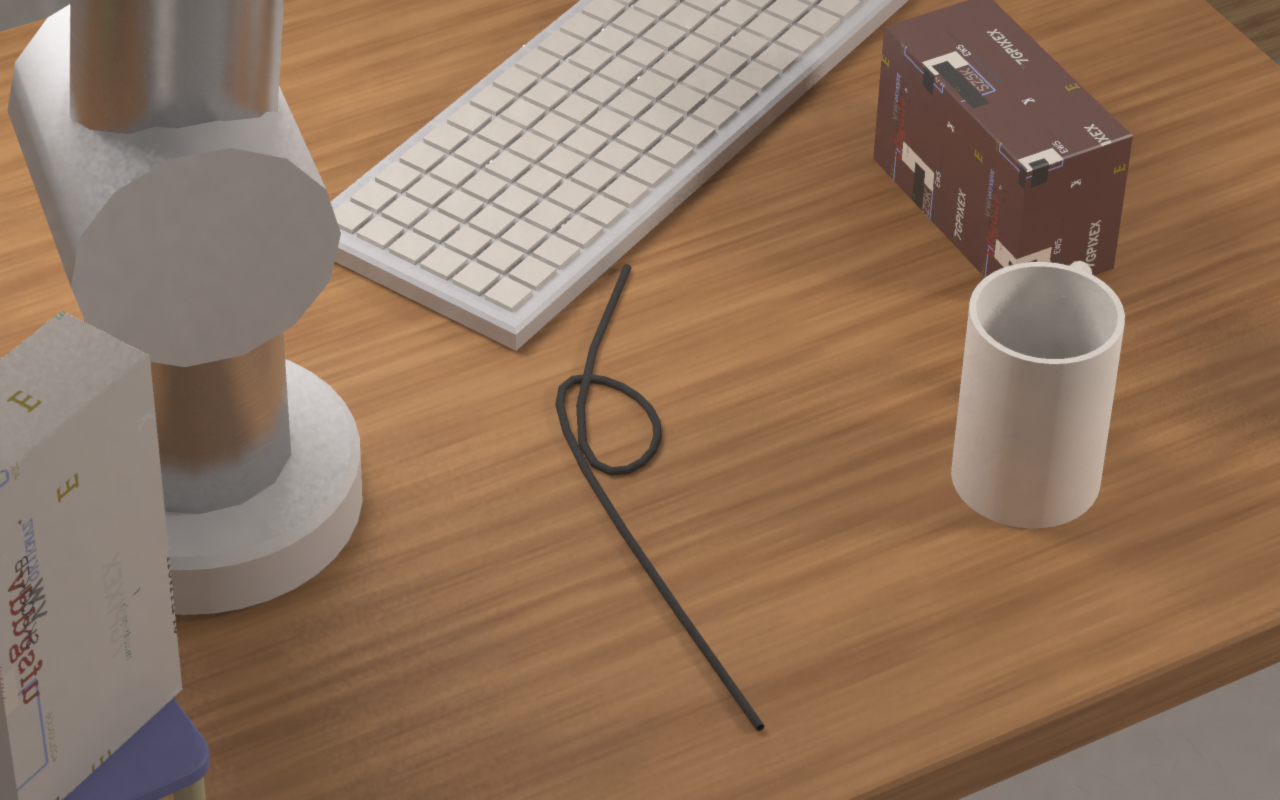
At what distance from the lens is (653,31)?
1.808 m

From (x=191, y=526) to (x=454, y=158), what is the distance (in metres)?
0.295

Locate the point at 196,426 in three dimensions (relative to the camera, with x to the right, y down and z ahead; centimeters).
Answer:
(-18.6, 1.1, 148.2)

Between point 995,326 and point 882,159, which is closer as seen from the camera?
point 995,326

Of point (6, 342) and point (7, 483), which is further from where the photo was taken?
point (6, 342)

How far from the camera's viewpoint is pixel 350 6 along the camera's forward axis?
1847 mm

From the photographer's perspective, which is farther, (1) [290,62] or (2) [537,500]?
(1) [290,62]

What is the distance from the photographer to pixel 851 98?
5.898 feet

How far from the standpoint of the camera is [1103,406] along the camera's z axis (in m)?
1.538

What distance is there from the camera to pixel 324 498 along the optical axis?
1.525 m

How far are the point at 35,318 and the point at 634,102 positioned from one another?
31.9cm

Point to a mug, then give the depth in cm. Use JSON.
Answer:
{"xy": [1034, 404], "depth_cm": 152.0}

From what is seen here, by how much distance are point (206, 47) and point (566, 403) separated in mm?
328

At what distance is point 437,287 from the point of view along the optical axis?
1.661 metres

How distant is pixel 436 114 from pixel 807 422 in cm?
28.7

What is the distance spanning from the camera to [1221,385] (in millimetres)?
1643

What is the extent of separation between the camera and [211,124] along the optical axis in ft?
4.526

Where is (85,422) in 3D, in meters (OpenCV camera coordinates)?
(-0.191, 0.008, 1.220)
